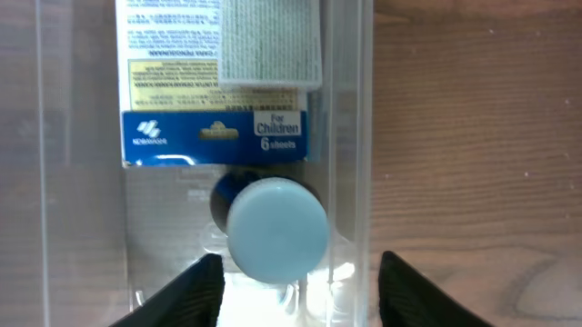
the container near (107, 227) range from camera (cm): 19
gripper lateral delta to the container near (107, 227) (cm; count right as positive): -12
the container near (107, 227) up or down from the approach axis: down
